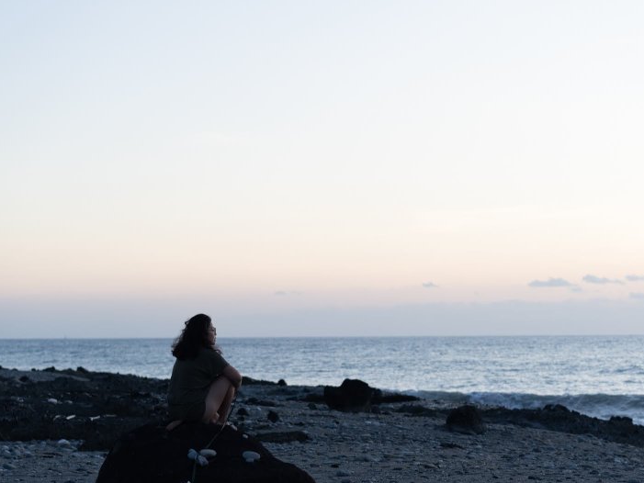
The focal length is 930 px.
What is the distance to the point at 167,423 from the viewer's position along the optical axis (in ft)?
32.4

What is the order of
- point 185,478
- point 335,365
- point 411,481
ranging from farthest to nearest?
point 335,365 > point 411,481 > point 185,478

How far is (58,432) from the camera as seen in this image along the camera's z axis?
1611cm

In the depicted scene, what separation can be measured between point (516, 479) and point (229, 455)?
512 cm

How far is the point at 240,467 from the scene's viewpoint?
9317 millimetres

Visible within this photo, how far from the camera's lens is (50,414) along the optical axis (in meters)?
18.7

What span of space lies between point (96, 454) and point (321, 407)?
9573 millimetres

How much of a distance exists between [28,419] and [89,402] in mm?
4277

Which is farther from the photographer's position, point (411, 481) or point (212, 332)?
point (411, 481)

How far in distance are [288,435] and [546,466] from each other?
180 inches

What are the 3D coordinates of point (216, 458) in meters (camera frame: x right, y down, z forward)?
(-1.07, 2.20, 9.37)

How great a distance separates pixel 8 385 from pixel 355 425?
12.5 meters

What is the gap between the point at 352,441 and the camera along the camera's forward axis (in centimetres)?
1664

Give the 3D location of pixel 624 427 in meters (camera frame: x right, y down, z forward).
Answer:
(7.31, 4.50, 22.14)

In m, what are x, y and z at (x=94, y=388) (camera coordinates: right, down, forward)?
(-6.66, 4.32, 27.25)

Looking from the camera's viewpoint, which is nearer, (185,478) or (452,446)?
(185,478)

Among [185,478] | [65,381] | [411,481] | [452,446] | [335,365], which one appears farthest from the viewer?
[335,365]

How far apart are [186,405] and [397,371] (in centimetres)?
6256

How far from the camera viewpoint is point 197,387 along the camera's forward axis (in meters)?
9.67

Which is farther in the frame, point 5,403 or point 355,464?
point 5,403

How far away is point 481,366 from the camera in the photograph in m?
76.4

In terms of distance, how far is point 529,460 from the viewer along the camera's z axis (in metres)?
15.2

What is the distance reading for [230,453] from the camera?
9.45m
